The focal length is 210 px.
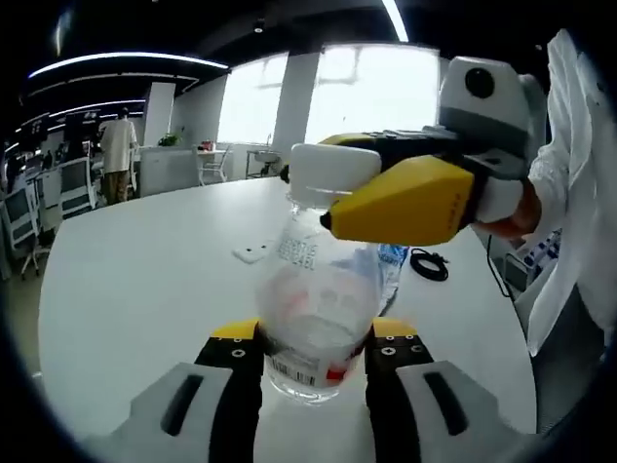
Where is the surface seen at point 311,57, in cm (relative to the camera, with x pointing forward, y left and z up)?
(234.9, -2.2, 271.9)

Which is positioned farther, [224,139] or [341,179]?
[224,139]

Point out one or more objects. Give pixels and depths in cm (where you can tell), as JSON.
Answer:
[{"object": "white table", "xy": [142, 289], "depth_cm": 23.1}, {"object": "white cap", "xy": [323, 177], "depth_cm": 6.6}, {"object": "clear plastic bottle", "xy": [313, 309]}, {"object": "small white flat block", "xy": [251, 253], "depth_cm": 38.8}, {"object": "black cable coil", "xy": [430, 262]}]

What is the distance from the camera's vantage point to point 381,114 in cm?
219.4

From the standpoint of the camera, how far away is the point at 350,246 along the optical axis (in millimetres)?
74

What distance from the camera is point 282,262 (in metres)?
0.077

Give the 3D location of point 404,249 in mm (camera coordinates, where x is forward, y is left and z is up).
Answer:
(486, -247, -46)

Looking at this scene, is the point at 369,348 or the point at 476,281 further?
the point at 476,281

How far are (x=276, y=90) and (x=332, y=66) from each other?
1.109 meters

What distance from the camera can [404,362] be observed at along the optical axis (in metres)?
0.063

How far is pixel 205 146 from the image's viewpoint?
3065 millimetres

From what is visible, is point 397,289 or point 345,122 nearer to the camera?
point 397,289

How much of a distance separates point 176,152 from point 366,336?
5.127ft

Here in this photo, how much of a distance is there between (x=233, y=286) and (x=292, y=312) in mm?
252

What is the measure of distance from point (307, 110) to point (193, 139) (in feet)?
11.706

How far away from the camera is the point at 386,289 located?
318 millimetres

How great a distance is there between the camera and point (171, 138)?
256.1cm

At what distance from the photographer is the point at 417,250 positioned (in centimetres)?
50.1
